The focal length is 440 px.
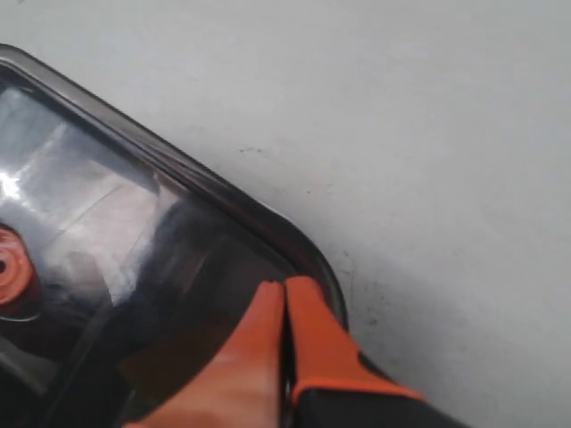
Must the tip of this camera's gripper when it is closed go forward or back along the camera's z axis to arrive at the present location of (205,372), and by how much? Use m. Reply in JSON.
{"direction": "back", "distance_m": 0.045}

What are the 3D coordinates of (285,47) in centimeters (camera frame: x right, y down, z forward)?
(0.1, -8.5, 25.6)

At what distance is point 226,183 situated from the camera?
7.26 inches

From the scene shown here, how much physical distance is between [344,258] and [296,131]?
0.074m

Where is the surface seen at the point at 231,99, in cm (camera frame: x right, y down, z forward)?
(-3.0, -5.5, 25.2)

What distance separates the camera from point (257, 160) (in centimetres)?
24.0

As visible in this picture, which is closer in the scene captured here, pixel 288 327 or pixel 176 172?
pixel 288 327

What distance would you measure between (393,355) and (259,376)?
0.500 ft

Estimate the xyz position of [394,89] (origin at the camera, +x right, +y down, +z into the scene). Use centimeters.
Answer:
(6.0, -5.7, 24.0)

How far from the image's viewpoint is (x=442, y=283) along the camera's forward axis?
21.2cm

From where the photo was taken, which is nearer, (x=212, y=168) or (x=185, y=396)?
(x=185, y=396)

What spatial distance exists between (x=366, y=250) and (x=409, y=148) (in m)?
0.058

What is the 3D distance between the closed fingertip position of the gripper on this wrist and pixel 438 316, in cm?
11.6

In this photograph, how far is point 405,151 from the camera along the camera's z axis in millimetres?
231

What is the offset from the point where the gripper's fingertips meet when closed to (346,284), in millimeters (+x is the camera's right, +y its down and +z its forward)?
(29, 11, 98)

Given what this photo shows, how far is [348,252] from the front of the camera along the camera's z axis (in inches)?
8.74

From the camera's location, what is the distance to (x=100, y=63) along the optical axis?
0.886ft

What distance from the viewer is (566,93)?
9.02 inches

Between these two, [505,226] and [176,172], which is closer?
[176,172]

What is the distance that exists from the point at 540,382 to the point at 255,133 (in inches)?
7.14

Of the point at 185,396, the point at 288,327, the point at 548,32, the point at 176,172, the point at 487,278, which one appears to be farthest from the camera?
the point at 548,32

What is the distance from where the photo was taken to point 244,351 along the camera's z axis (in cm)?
8.2

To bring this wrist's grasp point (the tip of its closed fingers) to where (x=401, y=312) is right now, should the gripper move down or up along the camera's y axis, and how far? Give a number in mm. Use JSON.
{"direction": "down", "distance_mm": 23}

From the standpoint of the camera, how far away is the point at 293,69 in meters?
0.251

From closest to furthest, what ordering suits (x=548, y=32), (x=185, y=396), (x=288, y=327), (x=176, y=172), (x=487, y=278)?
(x=185, y=396) → (x=288, y=327) → (x=176, y=172) → (x=487, y=278) → (x=548, y=32)

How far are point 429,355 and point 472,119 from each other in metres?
0.121

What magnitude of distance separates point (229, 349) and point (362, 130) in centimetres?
17.5
